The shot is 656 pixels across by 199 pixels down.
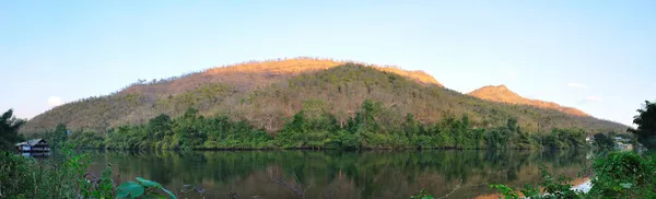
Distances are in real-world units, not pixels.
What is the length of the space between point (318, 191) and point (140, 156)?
35.8m

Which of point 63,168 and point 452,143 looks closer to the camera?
point 63,168

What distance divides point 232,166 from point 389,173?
11187 millimetres

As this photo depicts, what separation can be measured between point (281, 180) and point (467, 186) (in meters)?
19.0

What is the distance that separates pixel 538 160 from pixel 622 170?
41.6 m

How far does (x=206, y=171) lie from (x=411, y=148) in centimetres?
4385

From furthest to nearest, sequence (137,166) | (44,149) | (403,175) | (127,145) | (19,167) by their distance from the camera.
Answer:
(127,145) → (44,149) → (137,166) → (403,175) → (19,167)

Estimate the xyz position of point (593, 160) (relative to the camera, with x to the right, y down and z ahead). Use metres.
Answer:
(5.30, 1.21, 9.78)

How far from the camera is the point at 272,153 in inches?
2149

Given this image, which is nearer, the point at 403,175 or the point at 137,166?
the point at 403,175

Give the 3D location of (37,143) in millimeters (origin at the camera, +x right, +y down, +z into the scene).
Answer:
(-36575, 5579, 61625)

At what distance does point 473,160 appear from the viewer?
1775 inches

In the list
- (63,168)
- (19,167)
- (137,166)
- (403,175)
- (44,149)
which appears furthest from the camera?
(44,149)

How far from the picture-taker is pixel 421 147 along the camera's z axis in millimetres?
70188

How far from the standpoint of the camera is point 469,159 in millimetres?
46969

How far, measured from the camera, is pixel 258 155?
4928 cm

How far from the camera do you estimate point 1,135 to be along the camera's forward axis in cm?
3131

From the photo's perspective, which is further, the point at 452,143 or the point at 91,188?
the point at 452,143

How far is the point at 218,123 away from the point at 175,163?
31605 millimetres

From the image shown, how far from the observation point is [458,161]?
42781mm

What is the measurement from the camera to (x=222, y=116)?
71.4 meters

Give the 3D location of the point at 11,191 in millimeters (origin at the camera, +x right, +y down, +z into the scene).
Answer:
(-3928, 1147, 6070)

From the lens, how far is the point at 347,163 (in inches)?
1517
